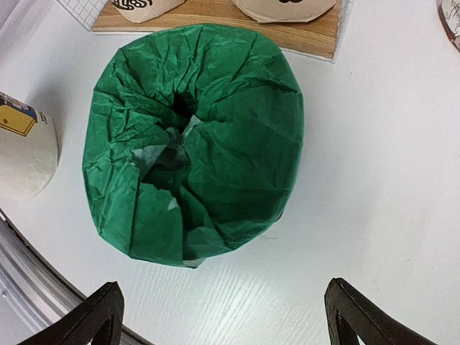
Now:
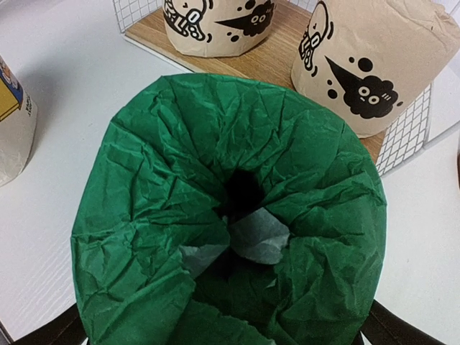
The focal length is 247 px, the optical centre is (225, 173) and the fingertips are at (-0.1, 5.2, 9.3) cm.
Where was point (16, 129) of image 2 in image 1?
[40, 137]
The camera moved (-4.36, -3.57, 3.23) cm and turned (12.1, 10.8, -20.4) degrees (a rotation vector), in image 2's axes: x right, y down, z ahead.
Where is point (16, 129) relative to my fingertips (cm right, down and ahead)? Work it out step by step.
Match in image 1: (40, 137)
Lens distortion: too large to triangulate
Depth ≈ 15.9 cm
Right of the camera ≈ -18.0 cm
Down from the camera ≈ -3.8 cm
From the fingertips = (right, down, depth) − fingertips = (-18.0, -3.8, 15.9) − (-0.1, 5.2, 9.3) = (-17.9, -9.0, 6.6) cm
Between the fingers? no
